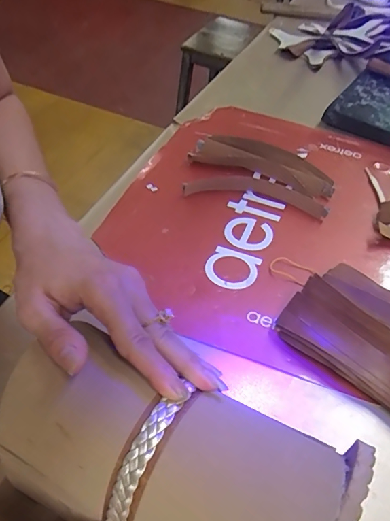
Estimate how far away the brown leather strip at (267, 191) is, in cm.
49.9
